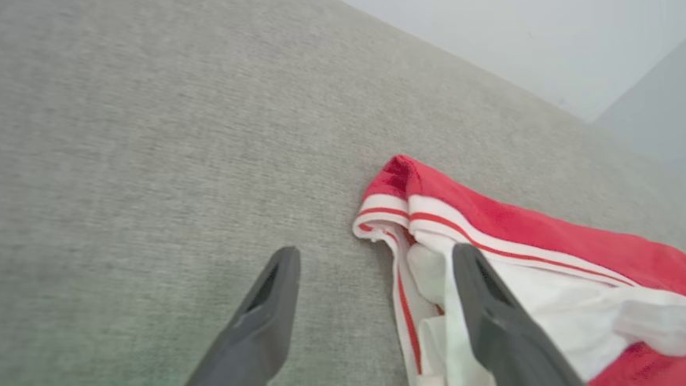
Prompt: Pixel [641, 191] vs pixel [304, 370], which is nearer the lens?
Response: Pixel [304, 370]

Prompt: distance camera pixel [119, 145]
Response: About 155 millimetres

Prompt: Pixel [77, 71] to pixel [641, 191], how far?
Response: About 471 millimetres

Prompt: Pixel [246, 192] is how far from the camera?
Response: About 165 millimetres

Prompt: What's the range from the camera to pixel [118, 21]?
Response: About 197 millimetres

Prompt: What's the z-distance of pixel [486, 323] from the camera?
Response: About 77 millimetres

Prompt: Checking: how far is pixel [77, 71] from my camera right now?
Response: About 169 millimetres

